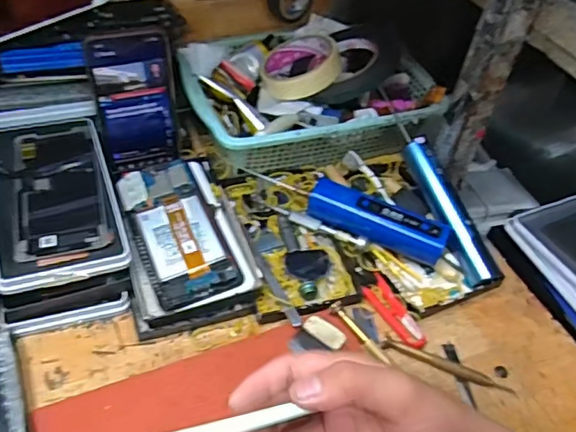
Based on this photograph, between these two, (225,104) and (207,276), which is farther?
(225,104)

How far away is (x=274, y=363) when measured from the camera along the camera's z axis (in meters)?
0.353

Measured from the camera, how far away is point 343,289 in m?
0.495

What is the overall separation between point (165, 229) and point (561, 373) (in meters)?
0.352

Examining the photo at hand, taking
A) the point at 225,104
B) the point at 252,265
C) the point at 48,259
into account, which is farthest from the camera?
the point at 225,104

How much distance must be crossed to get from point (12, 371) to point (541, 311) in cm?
44.1

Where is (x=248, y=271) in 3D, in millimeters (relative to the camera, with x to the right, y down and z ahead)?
(-34, 47, 468)

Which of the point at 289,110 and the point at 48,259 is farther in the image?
the point at 289,110

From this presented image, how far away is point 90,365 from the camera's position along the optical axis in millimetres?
430

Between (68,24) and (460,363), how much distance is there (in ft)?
1.473

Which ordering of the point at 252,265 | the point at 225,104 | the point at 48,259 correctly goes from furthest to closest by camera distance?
the point at 225,104 → the point at 252,265 → the point at 48,259

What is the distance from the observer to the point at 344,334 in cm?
46.1

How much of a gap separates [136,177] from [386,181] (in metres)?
0.250

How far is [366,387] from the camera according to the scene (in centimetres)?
29.3

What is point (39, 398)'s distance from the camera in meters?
0.405

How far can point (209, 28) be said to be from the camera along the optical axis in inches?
24.69

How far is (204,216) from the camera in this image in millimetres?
494

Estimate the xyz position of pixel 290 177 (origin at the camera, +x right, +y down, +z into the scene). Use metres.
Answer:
(0.002, -0.040, 0.585)

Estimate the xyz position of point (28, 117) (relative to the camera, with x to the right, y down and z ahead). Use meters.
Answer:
(-0.244, -0.093, 0.521)

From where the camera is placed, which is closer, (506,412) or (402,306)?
(506,412)

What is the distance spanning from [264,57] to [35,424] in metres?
0.435

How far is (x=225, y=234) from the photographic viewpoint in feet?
1.614

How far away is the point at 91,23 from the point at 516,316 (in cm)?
46.4
